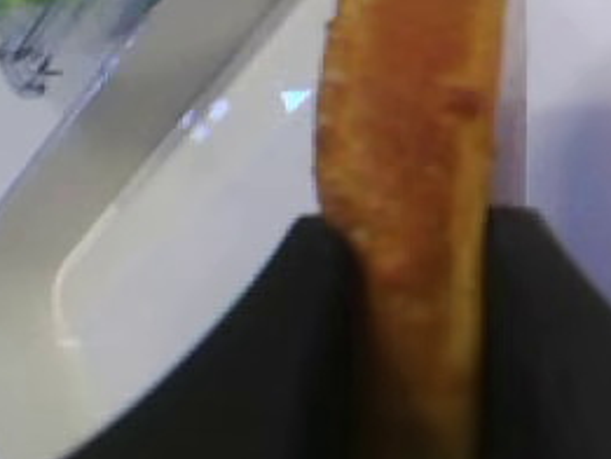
What distance separates the spot at pixel <57, 40> from the camera? Answer in inches.
9.9 inches
Depth of the white tray seen at <97, 249> from the viewer? Answer in inches.
12.4 inches
depth of the spot at pixel <193, 408>
Answer in inches.
3.3 inches
